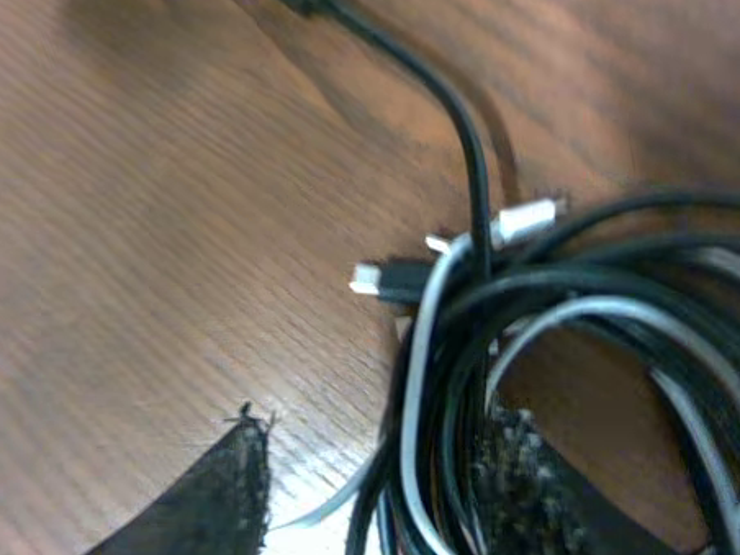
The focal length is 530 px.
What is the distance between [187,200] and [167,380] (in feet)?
0.188

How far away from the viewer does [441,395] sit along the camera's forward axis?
133mm

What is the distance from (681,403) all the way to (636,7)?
116mm

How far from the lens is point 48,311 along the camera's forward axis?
0.172m

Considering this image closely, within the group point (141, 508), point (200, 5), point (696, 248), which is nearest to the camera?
point (696, 248)

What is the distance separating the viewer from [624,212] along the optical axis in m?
0.145

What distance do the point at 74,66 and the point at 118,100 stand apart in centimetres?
2.5

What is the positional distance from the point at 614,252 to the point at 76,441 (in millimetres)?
166

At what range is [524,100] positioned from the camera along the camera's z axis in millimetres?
159

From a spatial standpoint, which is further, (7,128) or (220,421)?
(7,128)

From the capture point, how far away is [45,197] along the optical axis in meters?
0.181

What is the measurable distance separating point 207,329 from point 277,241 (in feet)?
0.113

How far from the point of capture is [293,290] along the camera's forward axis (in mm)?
160

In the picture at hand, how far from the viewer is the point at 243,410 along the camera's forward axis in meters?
0.156

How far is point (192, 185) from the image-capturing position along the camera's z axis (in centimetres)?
17.2

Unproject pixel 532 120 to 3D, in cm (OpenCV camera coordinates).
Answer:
(4.8, -4.7, 15.7)

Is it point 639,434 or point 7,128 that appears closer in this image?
point 639,434

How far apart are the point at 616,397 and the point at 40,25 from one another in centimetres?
23.3

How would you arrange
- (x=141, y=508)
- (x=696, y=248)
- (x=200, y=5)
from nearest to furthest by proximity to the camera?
(x=696, y=248)
(x=141, y=508)
(x=200, y=5)

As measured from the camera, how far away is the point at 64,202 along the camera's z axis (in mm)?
179

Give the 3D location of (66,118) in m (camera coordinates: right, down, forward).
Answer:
(-0.107, -0.056, 0.185)

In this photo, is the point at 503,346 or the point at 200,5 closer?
the point at 503,346

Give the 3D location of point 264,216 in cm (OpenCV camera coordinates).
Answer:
(-3.3, -1.9, 16.6)
